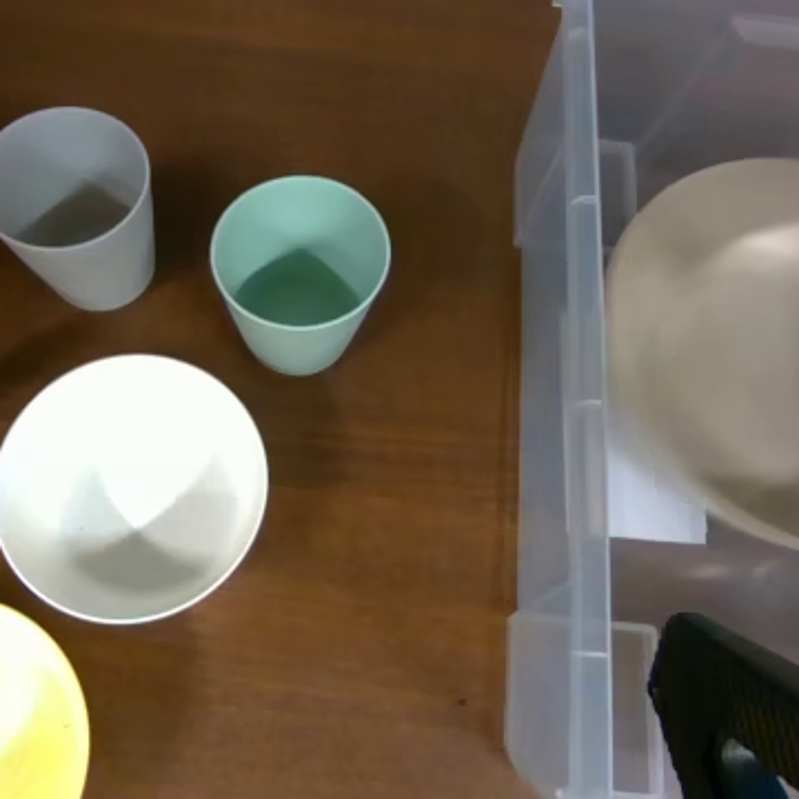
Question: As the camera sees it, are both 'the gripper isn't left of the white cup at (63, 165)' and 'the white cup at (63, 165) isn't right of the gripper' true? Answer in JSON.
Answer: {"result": "yes"}

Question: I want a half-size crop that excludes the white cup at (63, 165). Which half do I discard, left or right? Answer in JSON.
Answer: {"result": "left"}

